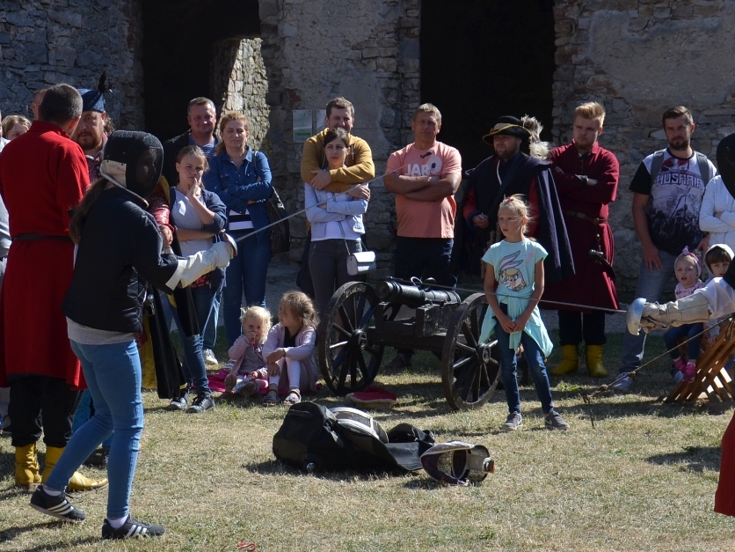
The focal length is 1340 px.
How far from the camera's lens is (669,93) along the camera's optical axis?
540 inches

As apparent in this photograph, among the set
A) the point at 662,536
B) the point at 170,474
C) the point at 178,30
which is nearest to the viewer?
the point at 662,536

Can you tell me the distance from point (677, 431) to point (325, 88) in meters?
7.67

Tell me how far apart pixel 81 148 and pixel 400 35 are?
27.9 feet

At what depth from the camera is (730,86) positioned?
13.6m

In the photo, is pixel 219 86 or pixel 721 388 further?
pixel 219 86

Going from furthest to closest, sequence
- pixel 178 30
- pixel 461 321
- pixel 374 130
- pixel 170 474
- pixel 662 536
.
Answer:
pixel 178 30, pixel 374 130, pixel 461 321, pixel 170 474, pixel 662 536

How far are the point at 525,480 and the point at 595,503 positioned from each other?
48 centimetres

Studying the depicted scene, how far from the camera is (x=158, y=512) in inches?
217

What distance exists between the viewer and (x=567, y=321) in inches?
365

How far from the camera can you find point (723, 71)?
13615 mm

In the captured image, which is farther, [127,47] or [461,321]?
[127,47]

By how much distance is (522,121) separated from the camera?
928 centimetres

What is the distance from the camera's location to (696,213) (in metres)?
8.98

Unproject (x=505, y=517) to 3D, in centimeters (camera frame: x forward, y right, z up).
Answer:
(554, 57, -99)

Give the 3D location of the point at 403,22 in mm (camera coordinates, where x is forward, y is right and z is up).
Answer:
(14105, 381, 2654)

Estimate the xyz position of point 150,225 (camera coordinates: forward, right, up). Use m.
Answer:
(5.04, -0.81, 0.19)

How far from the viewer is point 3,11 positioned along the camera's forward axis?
13.1m

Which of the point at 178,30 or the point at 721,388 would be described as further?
the point at 178,30

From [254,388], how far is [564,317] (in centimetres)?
236

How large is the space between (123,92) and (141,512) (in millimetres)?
9667

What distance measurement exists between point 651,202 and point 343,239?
2129 millimetres

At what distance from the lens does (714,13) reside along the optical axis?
13.6m
